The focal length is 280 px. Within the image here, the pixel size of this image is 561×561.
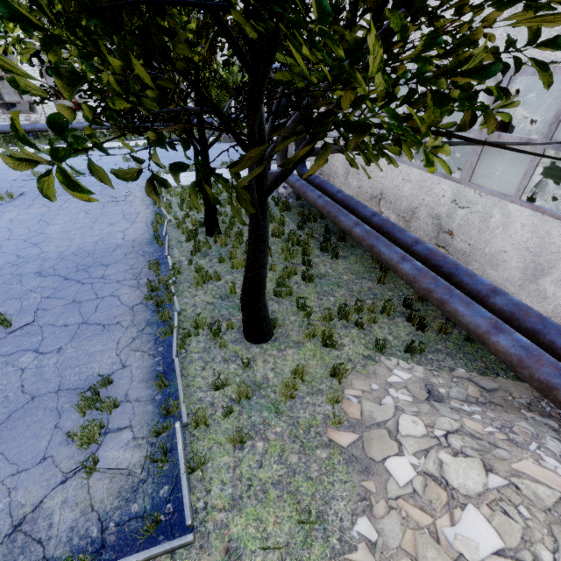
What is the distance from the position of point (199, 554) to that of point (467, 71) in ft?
18.1

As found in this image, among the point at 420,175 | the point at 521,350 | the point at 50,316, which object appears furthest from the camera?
the point at 420,175

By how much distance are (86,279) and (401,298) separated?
9315 millimetres

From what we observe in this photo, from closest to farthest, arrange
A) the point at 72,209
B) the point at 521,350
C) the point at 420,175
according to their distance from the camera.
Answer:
the point at 521,350
the point at 420,175
the point at 72,209

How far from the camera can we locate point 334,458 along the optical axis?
4.58 m

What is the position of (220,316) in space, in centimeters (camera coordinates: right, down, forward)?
(-155, 94, 723)

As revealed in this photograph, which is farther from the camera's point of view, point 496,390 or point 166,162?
point 166,162

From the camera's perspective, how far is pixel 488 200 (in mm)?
6859

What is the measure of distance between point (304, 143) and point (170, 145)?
527 cm

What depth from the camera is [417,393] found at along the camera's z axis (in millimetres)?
5512

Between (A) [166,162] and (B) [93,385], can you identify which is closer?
(B) [93,385]

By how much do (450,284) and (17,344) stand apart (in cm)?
1039

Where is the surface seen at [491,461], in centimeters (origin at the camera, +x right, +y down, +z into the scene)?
(278, 239, 371)

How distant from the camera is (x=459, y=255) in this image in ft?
25.9

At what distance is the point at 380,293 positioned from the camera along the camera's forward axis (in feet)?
26.4

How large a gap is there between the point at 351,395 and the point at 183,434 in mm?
3157

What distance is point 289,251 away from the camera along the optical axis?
9203 mm

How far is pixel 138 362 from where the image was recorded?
239 inches

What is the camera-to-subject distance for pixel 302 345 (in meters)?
6.48

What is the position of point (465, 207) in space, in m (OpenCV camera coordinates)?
(4.92, -1.94, 7.45)

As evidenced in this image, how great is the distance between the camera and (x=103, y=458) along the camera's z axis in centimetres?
453

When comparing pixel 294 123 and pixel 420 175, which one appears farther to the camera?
pixel 420 175

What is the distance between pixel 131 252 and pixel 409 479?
9.86 meters
